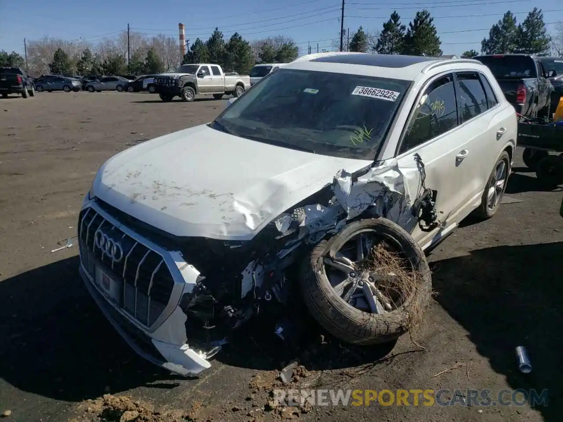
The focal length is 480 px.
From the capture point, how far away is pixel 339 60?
182 inches

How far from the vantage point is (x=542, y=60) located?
14398mm

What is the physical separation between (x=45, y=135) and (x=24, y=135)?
0.48 meters

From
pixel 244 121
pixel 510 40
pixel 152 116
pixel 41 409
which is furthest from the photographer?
pixel 510 40

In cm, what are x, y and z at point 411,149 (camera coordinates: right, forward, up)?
(104, 378, 49)

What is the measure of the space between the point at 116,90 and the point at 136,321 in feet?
163

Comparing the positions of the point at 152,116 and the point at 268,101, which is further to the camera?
the point at 152,116

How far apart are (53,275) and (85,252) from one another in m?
1.16

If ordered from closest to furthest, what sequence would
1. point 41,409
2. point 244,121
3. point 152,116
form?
point 41,409 → point 244,121 → point 152,116

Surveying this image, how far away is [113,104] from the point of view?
2433 cm

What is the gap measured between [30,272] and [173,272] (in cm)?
240

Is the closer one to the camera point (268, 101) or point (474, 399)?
point (474, 399)

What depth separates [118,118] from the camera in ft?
54.7

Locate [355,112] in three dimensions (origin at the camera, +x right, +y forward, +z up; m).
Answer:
(0.61, 3.93, 0.81)

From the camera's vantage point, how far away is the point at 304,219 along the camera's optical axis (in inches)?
120

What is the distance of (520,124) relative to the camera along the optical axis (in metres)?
7.34

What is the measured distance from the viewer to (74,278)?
423 centimetres

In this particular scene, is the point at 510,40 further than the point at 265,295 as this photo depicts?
Yes

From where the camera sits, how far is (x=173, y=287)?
8.75ft

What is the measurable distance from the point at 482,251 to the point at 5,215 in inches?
220

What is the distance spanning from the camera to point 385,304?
3.29 m

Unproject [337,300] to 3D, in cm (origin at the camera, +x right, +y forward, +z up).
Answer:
(36, 304, -57)

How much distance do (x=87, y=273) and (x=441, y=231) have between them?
3.07 meters
